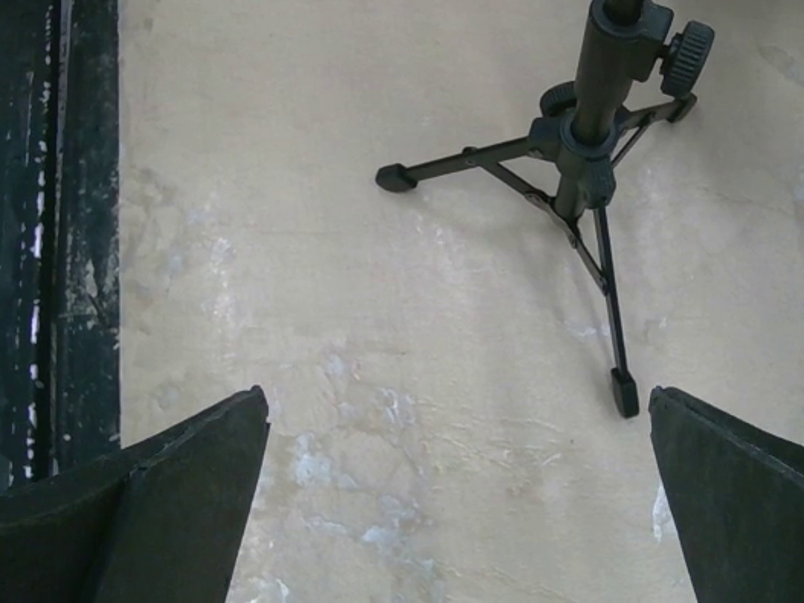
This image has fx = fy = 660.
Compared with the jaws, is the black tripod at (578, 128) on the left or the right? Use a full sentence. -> The black tripod at (578, 128) is positioned to the gripper's right.
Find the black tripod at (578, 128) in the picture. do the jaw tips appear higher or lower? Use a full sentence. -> The jaw tips are lower in the picture.
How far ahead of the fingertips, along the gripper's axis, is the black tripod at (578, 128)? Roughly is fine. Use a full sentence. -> The remaining forward travel before the fingers are even with the black tripod at (578, 128) is 125 mm.
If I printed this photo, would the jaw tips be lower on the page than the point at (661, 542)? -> No.
